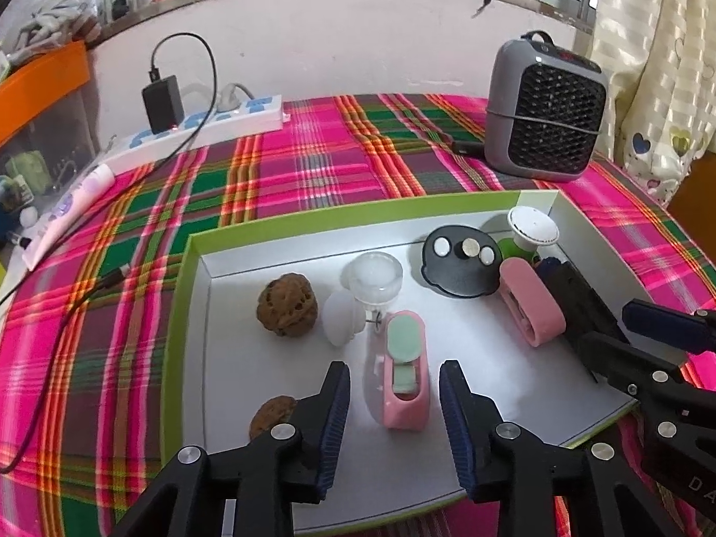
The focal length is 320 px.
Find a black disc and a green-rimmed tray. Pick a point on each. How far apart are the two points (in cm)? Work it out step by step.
Black disc: pixel (460, 261), depth ≈ 17.0 cm
Green-rimmed tray: pixel (184, 331), depth ≈ 12.2 cm
Gap in the image plane ≈ 13.5 cm
Depth gap = 17.0 - 12.2 = 4.8 cm
Straight-line distance = √(gap in the image plane² + depth gap²) = √(13.5² + 4.8²) = 14.3 cm
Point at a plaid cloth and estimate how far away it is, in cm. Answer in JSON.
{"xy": [316, 165], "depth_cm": 25.8}
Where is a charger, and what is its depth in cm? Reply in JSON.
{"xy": [162, 105], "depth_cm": 25.2}
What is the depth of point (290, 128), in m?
0.322
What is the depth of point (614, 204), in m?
0.274
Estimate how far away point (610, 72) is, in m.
0.425
